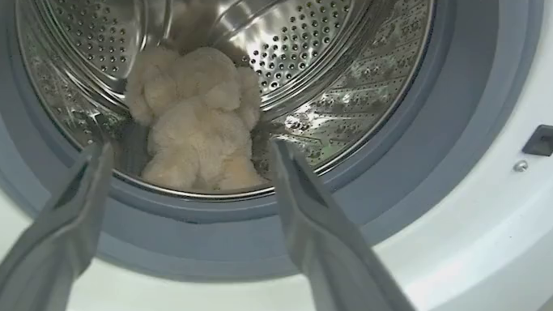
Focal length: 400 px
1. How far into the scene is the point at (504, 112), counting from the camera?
26.8 cm
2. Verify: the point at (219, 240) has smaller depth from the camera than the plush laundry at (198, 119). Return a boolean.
True
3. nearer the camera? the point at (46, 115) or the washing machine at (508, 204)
The point at (46, 115)
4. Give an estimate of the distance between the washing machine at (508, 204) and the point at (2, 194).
36.2 cm
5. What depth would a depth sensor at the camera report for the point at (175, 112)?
49.1 cm
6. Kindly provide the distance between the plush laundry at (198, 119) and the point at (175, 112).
3.4 cm
